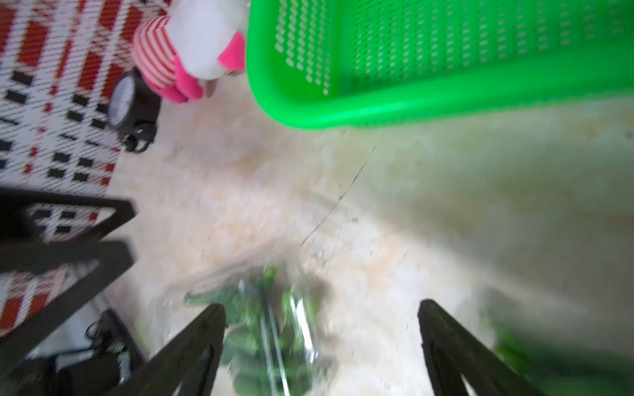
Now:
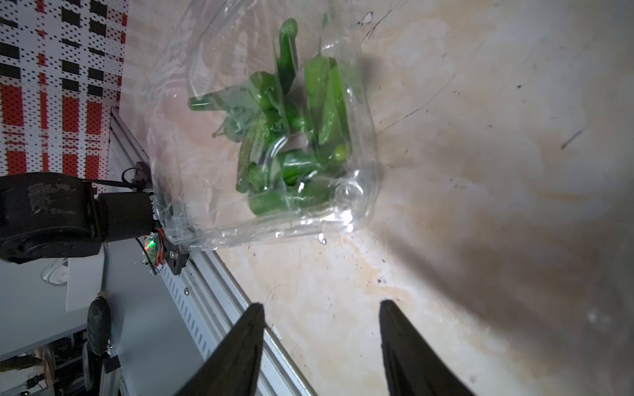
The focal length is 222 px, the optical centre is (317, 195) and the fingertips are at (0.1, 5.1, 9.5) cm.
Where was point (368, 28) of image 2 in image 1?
[320, 261]
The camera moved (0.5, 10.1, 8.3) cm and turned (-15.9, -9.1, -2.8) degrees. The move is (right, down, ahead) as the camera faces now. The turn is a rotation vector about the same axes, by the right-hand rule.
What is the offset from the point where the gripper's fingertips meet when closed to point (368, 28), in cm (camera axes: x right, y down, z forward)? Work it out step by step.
Same point in image 1: (320, 261)
Lens distortion: small, but non-square pixels can throw off triangulation
Estimated depth ~ 14.4 cm
Right of the camera ~ 3.3 cm
Down from the camera ~ -10.1 cm
From the fingertips = (right, down, depth) - fingertips = (3.3, -10.1, 14.4) - (0.1, 5.1, 9.5) = (3.2, -15.2, 4.9) cm
Between the fingers? no
